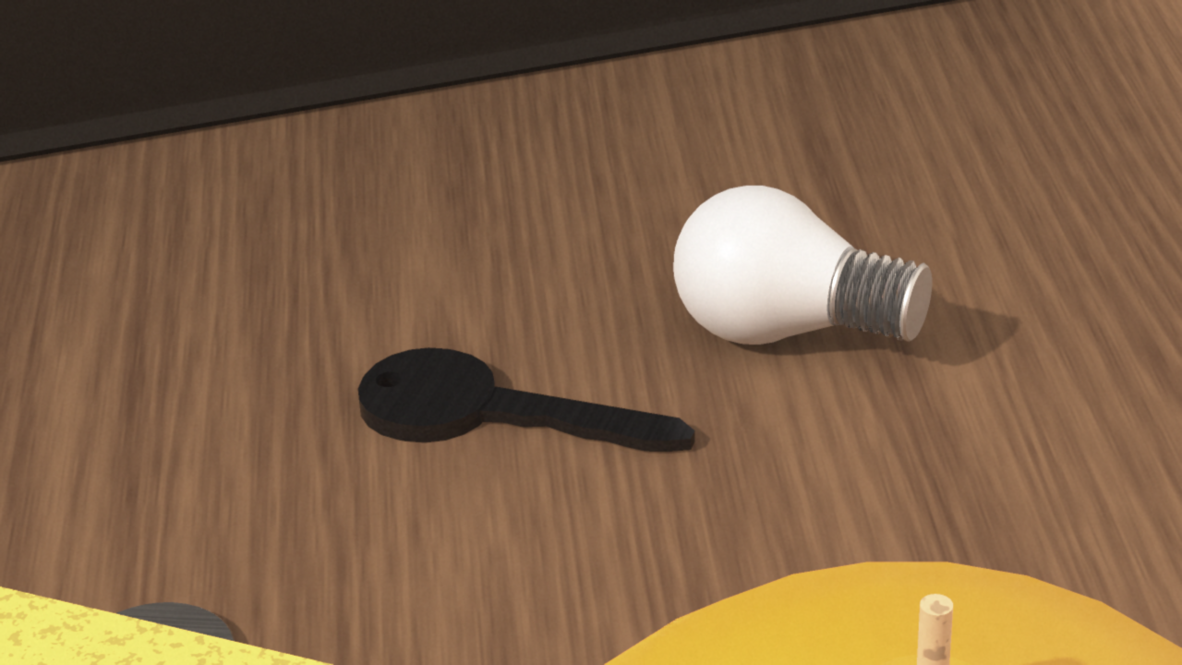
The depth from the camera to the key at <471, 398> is 355 mm.
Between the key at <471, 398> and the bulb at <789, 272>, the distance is 50 mm.
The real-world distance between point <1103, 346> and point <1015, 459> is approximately 32 mm.
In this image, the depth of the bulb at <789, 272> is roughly 354 mm.
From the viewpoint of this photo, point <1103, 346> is 366 mm away.
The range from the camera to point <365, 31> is 426 mm.
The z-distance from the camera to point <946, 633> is 185 mm.
